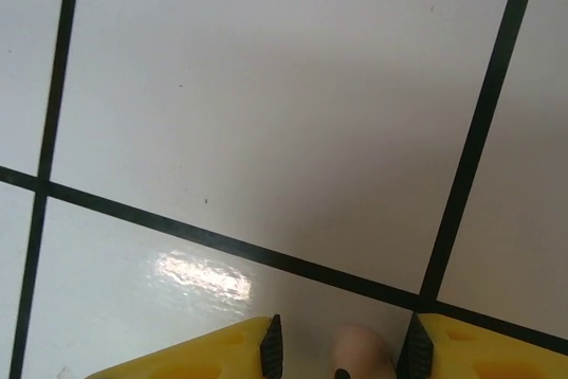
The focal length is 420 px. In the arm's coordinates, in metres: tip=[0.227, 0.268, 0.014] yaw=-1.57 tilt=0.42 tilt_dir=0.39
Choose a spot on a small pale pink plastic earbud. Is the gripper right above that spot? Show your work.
Small pale pink plastic earbud: pixel (361, 354)
Going straight down, the gripper lands at: (346, 333)
Error right in the picture: about 0.003 m
Error up in the picture: about -0.004 m
Picture right, in the arm's axes = (cos(yaw), sin(yaw)) = (cos(-1.57), sin(-1.57)) = (0.001, -1.000)
Picture up, in the arm's axes = (-sin(yaw), cos(yaw)) = (1.000, 0.001)
Move = error right * picture right + error up * picture up = 0.003 * (0.001, -1.000) + (-0.004) * (1.000, 0.001) = (-0.004, -0.003) m
Target = tip + move = (0.227, 0.268) + (-0.004, -0.003) = (0.223, 0.265) m
Distance to move = sqrt((-0.004)^2 + (-0.003)^2) = 0.005 m
Lined up (within 0.02 m)? 0.005 < 0.02, so yes
